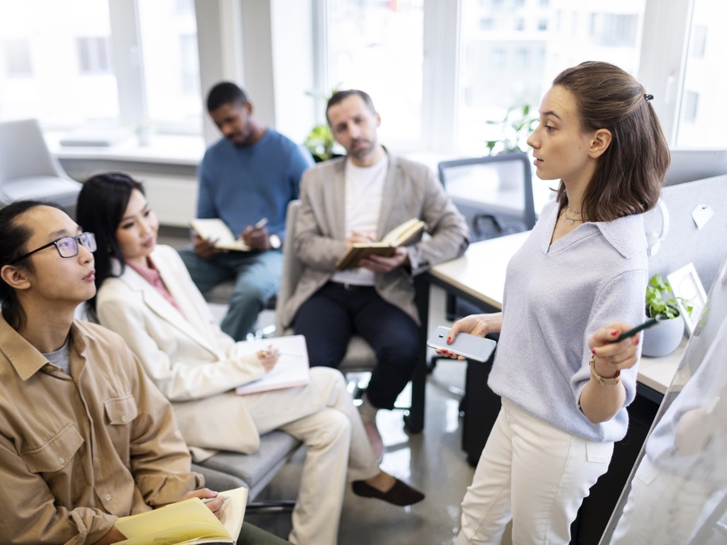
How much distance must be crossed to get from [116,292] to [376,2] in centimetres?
313

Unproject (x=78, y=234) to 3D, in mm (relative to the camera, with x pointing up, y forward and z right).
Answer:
(87, 1591, -643)

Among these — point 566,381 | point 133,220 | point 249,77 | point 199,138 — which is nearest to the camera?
point 566,381

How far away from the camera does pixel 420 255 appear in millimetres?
2487

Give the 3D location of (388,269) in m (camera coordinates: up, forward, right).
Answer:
(0.01, 2.50, 0.09)

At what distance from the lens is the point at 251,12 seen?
14.3 feet

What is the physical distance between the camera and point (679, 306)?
6.04 ft

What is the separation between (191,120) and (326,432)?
3.96 metres

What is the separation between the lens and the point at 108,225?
6.70ft

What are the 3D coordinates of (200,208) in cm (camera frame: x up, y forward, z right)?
(31, 340, -79)

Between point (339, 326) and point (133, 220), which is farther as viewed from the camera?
point (339, 326)

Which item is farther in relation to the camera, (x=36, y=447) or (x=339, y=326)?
(x=339, y=326)

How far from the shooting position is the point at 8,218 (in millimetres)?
1511

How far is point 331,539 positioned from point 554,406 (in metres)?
0.93

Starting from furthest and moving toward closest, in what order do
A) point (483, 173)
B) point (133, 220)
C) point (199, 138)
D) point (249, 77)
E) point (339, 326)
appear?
point (199, 138)
point (249, 77)
point (483, 173)
point (339, 326)
point (133, 220)

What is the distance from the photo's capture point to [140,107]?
5.47 meters

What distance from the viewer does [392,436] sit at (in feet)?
9.15

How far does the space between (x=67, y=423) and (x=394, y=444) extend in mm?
1483

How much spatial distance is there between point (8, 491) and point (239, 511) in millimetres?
474

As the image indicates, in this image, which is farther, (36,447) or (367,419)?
(367,419)

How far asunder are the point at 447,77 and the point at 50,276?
130 inches

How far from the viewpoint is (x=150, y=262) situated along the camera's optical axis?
7.19 feet

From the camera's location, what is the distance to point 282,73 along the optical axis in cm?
450
